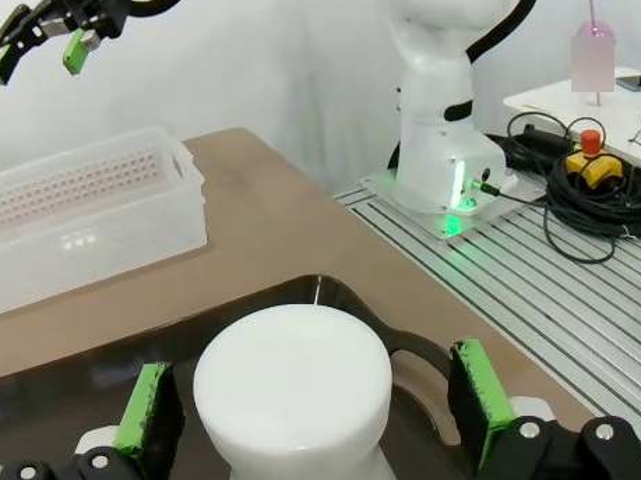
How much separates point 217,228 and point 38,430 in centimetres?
28.7

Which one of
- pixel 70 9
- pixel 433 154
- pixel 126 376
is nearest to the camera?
pixel 126 376

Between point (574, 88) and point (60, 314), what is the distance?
1.10 m

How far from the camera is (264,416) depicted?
0.11 metres

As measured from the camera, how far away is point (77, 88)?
1200 millimetres

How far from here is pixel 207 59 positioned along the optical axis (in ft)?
4.37

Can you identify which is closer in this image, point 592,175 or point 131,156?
point 131,156

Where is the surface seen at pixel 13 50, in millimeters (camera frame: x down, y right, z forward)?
(-184, -298, 406)

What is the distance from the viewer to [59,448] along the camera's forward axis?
293mm

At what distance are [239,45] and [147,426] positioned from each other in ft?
4.57

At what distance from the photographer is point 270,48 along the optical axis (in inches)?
55.25

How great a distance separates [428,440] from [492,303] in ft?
1.14

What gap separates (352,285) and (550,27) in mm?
1965

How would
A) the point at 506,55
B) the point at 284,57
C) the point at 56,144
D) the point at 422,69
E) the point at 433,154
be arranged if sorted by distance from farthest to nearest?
1. the point at 506,55
2. the point at 284,57
3. the point at 56,144
4. the point at 433,154
5. the point at 422,69

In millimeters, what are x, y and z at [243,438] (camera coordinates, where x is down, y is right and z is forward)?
(46, -17, 110)

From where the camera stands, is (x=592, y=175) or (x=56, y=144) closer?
(x=592, y=175)

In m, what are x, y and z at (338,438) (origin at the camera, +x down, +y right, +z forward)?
(0.046, 0.005, 0.111)

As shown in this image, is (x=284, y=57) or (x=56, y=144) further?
(x=284, y=57)

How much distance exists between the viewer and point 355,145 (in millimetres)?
1692

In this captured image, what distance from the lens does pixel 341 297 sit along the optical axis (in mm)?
392

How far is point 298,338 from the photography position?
0.439ft

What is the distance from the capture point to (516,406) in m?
0.11

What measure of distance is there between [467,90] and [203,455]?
2.020 feet
